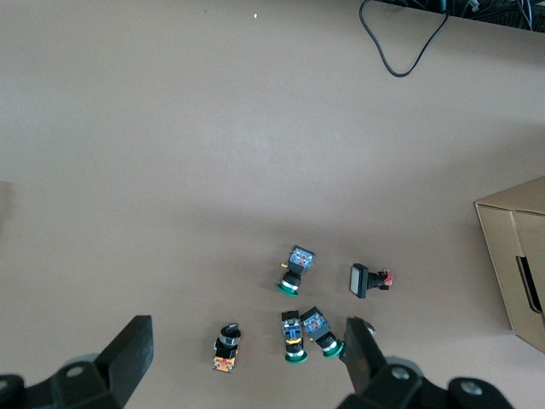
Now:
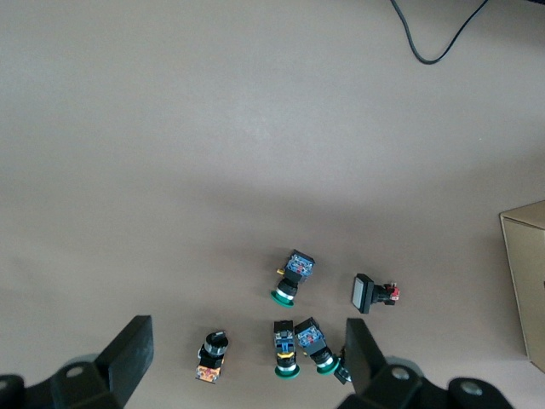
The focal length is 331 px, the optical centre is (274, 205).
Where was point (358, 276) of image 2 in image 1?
[354, 265]
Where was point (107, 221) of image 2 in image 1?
[127, 230]
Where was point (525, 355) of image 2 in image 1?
[511, 329]
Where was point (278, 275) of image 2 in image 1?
[282, 269]
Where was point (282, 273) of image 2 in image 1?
[286, 267]
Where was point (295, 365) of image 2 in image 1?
[302, 351]
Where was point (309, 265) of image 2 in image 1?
[309, 257]
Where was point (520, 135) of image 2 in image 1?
[485, 133]
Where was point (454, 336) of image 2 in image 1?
[445, 316]
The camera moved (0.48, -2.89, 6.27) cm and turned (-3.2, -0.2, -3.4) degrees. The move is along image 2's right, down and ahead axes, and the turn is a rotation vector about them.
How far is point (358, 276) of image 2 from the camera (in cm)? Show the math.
In image 1: (354, 265)
Lens distortion: small
Without the rotation = (354, 265) rotated by (3.2, 0.2, 3.4) degrees = (351, 251)
Parallax in y = 251 − 276 = -25 px
Pixels from centre = 251 − 205 = 46 px
Depth = (focal length × move down − pixels from centre × move ahead) ÷ parallax = (331 × (-2.89) − 46 × 6.27) ÷ (-25) = (-956.59 − 288.42) ÷ (-25) = -1245.01 ÷ (-25) = 49.8 cm
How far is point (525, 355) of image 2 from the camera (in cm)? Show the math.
In image 1: (511, 329)
Lens distortion: small
Without the rotation = (511, 329) rotated by (3.2, 0.2, 3.4) degrees = (501, 322)
Parallax in y = 322 − 355 = -33 px
Pixels from centre = 322 − 205 = 117 px
Depth = (focal length × move down − pixels from centre × move ahead) ÷ parallax = (331 × (-2.89) − 117 × 6.27) ÷ (-33) = (-956.59 − 733.59) ÷ (-33) = -1690.18 ÷ (-33) = 51.2 cm
